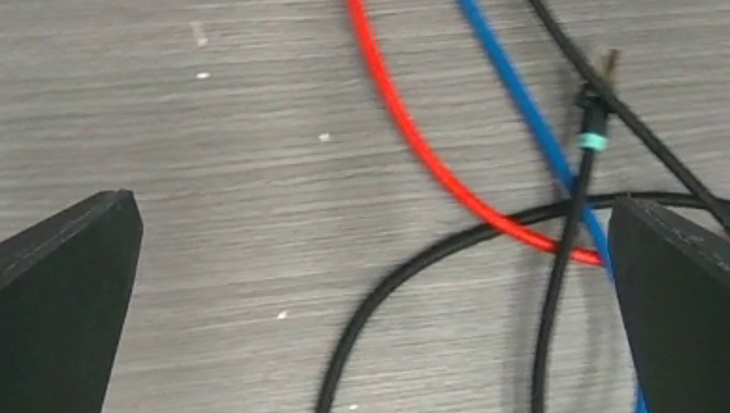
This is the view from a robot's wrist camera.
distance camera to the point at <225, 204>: 33.1 centimeters
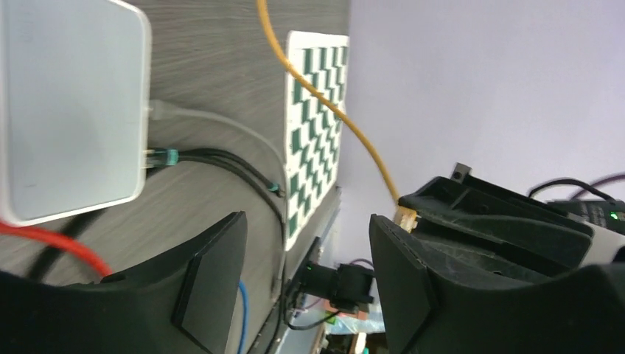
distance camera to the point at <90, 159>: 15.5 centimeters
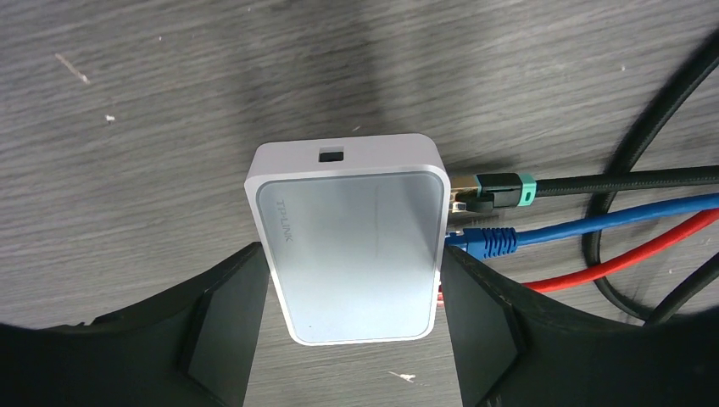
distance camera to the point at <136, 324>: 6.7 centimeters
